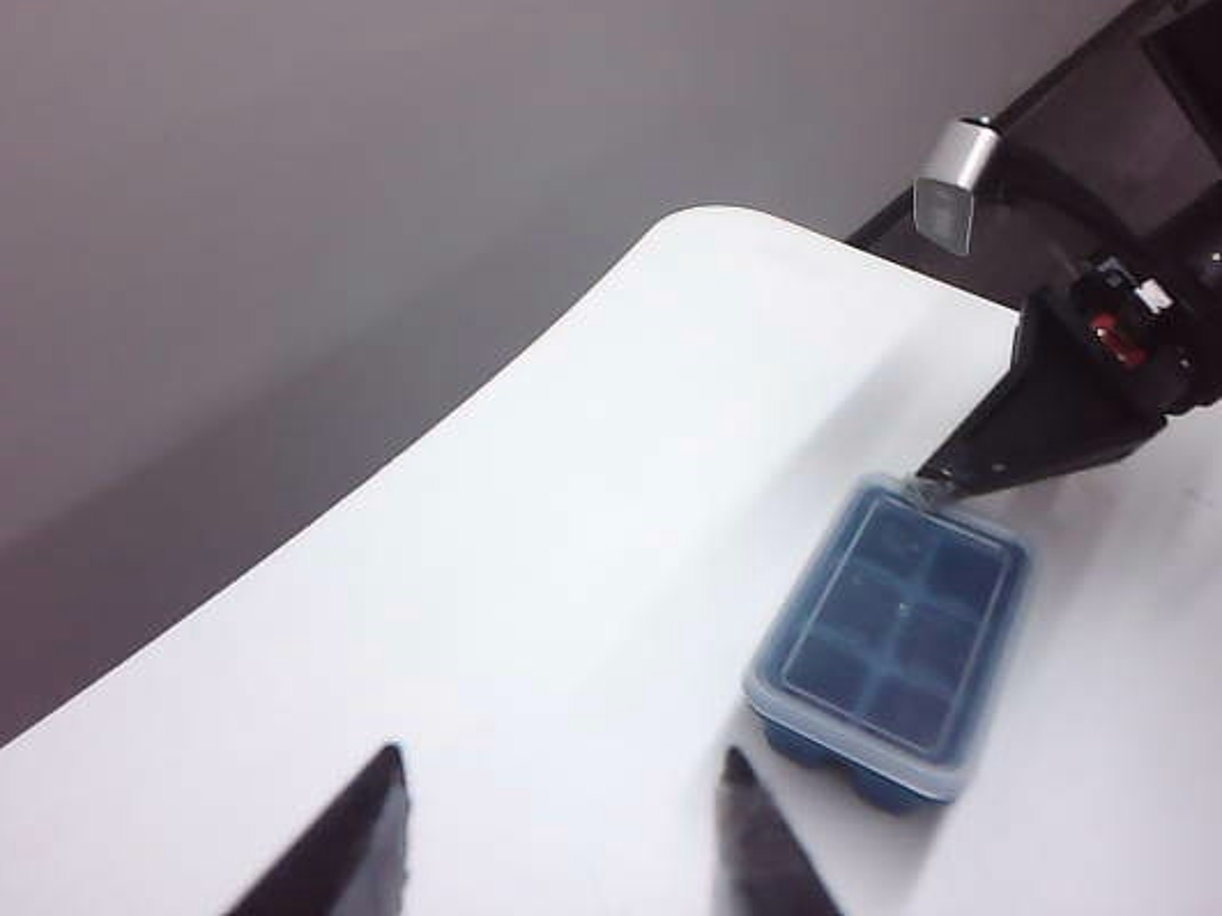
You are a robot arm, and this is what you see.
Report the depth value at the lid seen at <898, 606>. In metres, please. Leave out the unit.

0.340

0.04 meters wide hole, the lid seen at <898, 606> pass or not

No.

